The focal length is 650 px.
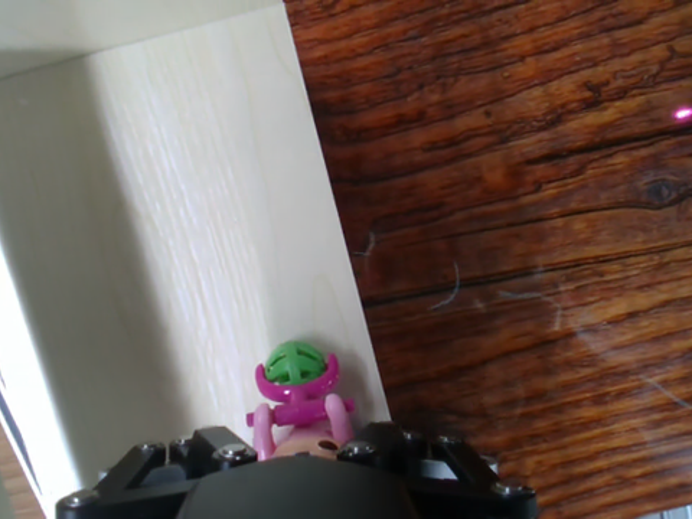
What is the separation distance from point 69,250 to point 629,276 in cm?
46.8

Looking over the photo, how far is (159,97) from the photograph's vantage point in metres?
0.28

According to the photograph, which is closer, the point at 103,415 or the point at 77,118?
the point at 77,118

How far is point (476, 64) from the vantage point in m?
0.54

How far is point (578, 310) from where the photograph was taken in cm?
57.9

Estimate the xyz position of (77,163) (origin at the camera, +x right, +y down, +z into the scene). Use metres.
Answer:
(-0.119, -0.042, 0.282)

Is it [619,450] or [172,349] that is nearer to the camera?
[172,349]

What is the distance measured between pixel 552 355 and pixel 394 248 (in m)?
0.17

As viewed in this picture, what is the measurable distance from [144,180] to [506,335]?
0.39m

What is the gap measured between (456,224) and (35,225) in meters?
0.36

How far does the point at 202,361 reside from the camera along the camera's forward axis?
0.30 meters

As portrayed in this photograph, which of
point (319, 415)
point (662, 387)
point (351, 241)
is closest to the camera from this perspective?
point (319, 415)

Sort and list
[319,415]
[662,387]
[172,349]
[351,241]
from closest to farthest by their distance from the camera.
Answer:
[319,415], [172,349], [351,241], [662,387]

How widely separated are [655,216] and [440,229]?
18.2cm

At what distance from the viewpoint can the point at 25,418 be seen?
0.974 feet

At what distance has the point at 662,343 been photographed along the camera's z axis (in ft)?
1.94

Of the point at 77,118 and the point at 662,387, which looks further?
the point at 662,387

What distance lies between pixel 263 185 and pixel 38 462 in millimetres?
167

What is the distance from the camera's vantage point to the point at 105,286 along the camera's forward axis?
0.954 feet

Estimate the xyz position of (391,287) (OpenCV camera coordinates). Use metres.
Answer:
(0.039, 0.024, 0.567)

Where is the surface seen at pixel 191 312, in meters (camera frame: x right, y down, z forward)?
(-0.071, 0.024, 0.294)

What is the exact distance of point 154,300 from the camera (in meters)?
0.29

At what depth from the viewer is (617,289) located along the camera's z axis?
578mm
